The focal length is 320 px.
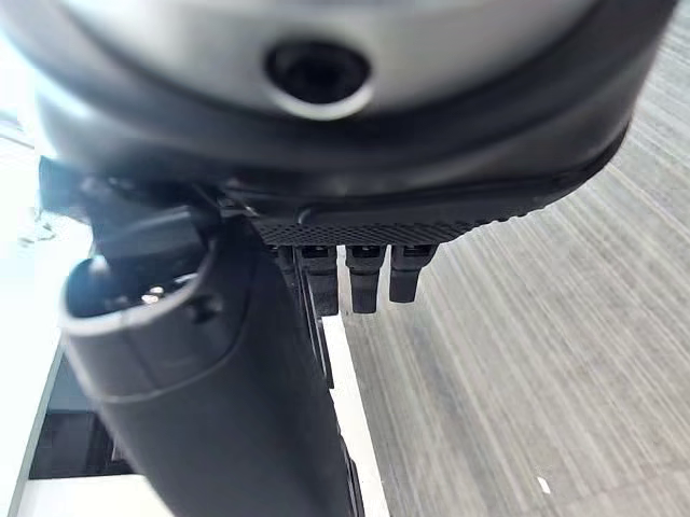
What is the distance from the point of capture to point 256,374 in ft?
0.196

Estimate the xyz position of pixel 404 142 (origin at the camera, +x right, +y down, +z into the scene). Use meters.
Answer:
(0.010, -0.020, 0.052)

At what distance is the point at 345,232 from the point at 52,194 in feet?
0.177

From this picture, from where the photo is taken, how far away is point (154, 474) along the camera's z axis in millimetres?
58

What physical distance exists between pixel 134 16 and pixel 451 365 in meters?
0.636

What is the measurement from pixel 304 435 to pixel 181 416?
0.086 ft

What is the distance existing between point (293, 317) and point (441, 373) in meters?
0.602

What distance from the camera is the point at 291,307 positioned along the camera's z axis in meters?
0.069

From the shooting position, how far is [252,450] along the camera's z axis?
0.202 feet

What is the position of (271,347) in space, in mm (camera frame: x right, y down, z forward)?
(-14, 15, 62)

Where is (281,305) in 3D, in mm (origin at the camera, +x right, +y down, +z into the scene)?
(-13, 7, 66)

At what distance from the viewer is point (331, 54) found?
0.137 ft

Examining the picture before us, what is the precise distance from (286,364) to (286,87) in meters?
0.049

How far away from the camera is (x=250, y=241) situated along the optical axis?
0.061 meters

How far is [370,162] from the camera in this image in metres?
0.054

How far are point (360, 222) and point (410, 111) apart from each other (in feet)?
0.085

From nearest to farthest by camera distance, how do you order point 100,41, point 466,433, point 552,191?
point 100,41
point 552,191
point 466,433

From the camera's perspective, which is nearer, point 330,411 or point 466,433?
point 330,411

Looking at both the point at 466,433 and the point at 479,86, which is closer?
the point at 479,86

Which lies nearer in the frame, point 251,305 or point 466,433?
point 251,305

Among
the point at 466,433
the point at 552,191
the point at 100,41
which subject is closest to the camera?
the point at 100,41

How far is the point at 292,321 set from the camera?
0.069 meters

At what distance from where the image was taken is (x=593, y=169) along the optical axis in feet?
0.210
